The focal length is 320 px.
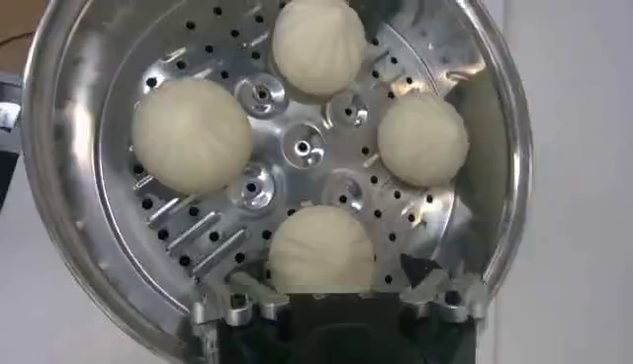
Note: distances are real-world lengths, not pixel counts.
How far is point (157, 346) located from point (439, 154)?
0.209 m

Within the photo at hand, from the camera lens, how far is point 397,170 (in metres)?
0.253

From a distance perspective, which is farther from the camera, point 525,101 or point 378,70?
point 378,70

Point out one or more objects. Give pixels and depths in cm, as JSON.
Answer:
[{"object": "tray", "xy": [303, 148], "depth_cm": 25.2}]

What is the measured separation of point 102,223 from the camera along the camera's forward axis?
19.1 cm

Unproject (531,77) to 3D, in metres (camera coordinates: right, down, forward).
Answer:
(0.344, -0.176, 0.515)

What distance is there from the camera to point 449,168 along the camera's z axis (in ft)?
0.804

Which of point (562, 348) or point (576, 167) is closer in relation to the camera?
point (562, 348)

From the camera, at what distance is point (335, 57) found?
22.5 centimetres

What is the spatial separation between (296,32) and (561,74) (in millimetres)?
530

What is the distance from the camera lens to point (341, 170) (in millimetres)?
257

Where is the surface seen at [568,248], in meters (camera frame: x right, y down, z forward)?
(0.380, 0.094, 0.485)

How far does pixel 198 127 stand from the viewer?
0.185m

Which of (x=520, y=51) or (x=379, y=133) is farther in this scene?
(x=520, y=51)

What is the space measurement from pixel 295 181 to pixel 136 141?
0.357 ft

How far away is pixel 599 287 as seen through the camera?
486 millimetres

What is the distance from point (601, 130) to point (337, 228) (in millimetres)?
584

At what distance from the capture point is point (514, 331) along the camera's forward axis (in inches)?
17.18
